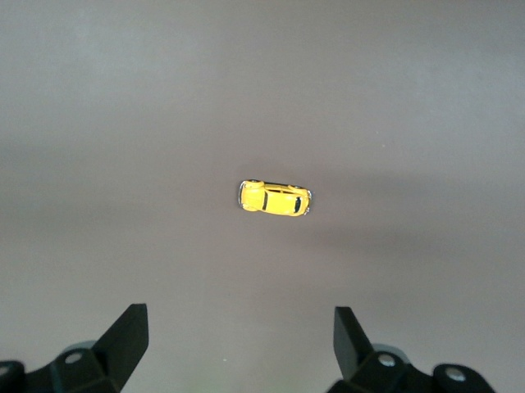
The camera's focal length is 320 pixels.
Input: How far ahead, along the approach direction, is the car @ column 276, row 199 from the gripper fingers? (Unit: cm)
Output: 31.4 cm
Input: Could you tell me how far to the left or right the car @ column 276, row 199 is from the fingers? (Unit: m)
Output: right by 0.031 m
